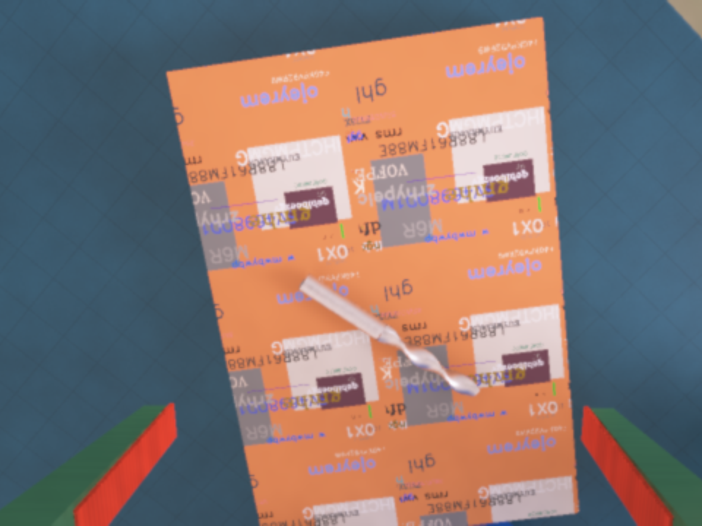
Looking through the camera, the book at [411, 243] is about twenty-two centimetres away.
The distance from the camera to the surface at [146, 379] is twenty-seven centimetres.
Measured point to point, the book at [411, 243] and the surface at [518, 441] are ten centimetres apart.
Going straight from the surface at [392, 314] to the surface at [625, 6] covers seventeen centimetres.
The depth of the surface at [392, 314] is twenty-three centimetres.
